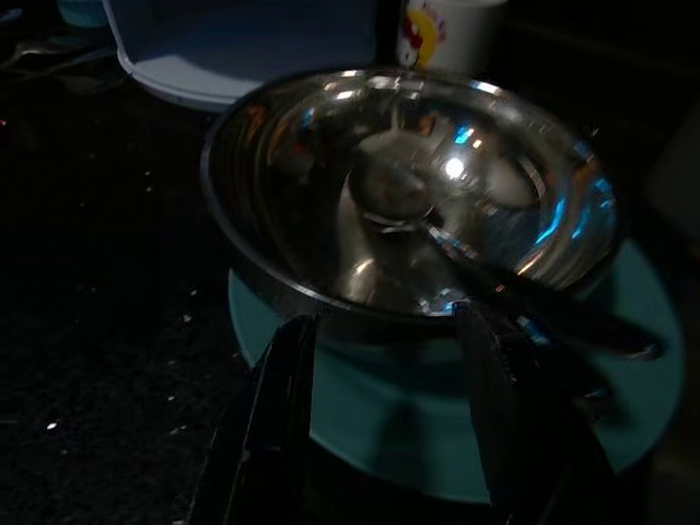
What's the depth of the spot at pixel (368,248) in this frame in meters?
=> Roughly 0.204 m.
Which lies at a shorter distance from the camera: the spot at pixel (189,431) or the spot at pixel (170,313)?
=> Should be the spot at pixel (189,431).
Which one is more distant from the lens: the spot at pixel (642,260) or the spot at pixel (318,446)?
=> The spot at pixel (642,260) lies farther out.
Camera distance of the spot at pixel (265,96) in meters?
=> Depth: 0.211 m.
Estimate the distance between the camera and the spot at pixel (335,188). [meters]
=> I'd say 0.218 m.
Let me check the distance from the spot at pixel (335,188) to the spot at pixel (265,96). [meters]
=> I'd say 0.054 m.
